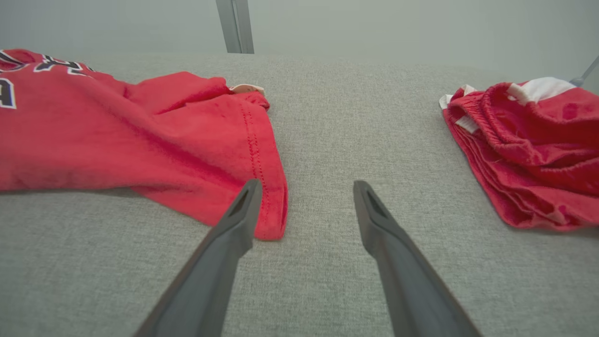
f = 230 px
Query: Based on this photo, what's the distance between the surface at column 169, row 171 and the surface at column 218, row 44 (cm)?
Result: ~60.1 centimeters.
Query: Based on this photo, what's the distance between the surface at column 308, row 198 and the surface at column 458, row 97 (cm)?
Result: ~19.2 centimeters.
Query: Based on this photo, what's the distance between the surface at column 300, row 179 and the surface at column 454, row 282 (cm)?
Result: ~11.5 centimeters.
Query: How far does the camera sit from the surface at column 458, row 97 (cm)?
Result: ~22.9 centimeters.
